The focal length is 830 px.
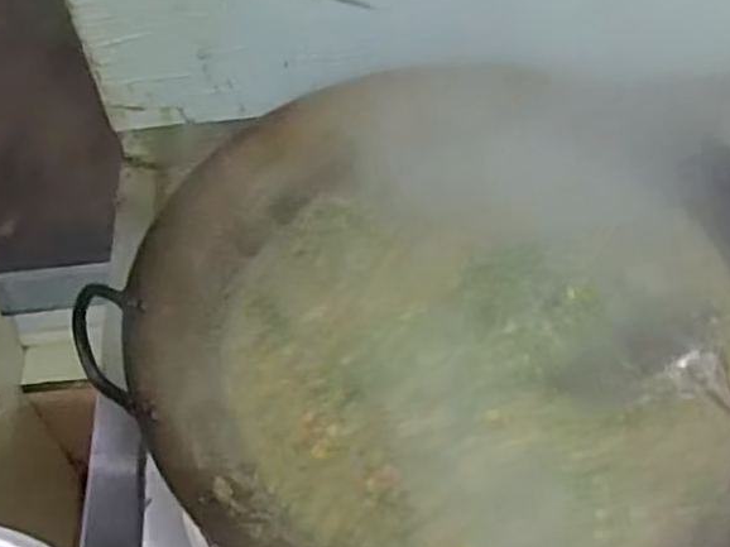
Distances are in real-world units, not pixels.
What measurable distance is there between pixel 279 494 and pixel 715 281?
36.9cm

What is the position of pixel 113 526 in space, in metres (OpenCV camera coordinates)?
(-0.220, 0.220, 0.699)

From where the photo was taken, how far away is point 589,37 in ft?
2.827

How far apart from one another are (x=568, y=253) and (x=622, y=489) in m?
0.207

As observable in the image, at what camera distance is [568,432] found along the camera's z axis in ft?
1.967

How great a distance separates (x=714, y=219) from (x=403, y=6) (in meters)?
0.352

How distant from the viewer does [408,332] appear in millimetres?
653

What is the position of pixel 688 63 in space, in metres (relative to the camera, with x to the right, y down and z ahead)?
(0.321, -0.207, 0.873)

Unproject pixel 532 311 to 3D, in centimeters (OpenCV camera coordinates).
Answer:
(13.1, 3.2, 67.3)

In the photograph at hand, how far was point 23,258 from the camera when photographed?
68.26 inches

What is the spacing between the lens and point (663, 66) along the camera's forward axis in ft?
2.872

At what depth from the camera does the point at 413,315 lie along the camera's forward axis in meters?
0.663

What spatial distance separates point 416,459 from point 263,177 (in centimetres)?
26.9

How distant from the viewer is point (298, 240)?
717mm

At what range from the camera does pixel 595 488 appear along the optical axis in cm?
57.3

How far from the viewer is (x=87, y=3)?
773 mm
